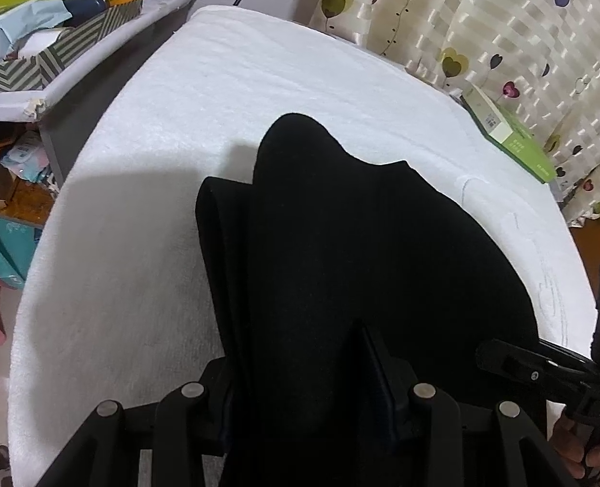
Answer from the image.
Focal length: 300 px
- the surface at (397,27) camera range (centimeters): 44.0
- the surface at (218,394) camera range (centimeters): 7.4
- the surface at (516,378) camera range (centimeters): 11.4
